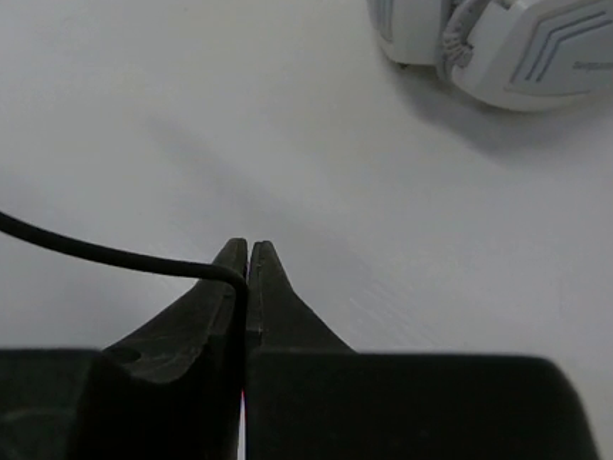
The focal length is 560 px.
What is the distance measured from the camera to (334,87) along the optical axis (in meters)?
0.371

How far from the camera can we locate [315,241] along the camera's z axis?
321mm

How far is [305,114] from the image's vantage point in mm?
364

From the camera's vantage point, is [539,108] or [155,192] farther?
[155,192]

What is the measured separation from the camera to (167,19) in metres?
0.426

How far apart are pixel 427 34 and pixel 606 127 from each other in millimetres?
123

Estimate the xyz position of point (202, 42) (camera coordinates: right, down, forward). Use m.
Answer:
(-0.079, -0.142, 0.409)

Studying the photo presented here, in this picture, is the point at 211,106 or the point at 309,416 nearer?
the point at 309,416

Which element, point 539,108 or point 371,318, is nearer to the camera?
point 371,318

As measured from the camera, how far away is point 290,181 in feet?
1.120

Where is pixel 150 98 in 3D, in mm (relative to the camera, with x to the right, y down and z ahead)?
(-112, -94, 389)

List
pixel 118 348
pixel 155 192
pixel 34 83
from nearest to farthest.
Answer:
pixel 118 348 < pixel 155 192 < pixel 34 83

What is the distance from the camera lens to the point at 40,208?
1.168 feet

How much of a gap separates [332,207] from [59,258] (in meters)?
0.170

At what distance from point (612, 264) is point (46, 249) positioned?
0.321 metres

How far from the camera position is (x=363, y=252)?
314mm

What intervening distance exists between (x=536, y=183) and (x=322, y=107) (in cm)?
13.8

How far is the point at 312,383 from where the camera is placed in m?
0.033

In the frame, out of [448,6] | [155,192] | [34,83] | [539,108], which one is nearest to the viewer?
[448,6]

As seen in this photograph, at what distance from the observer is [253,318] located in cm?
9.2

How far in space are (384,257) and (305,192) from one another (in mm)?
62

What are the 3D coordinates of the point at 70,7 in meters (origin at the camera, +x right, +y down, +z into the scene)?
(-0.202, -0.189, 0.449)

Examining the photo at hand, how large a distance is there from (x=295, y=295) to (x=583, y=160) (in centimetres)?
27.7
